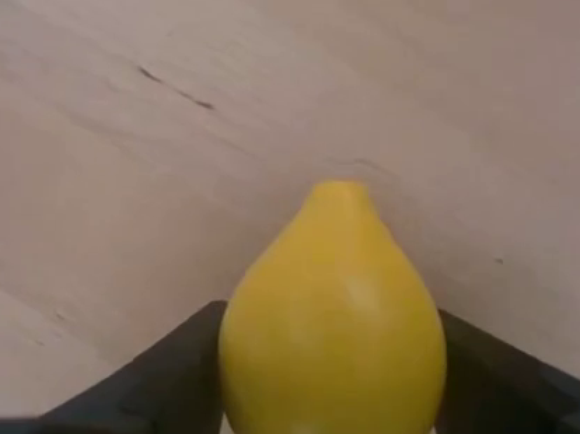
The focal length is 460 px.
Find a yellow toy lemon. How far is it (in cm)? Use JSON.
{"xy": [332, 340], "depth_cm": 7.1}
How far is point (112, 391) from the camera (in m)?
0.061
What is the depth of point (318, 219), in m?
0.083
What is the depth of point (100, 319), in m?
0.116
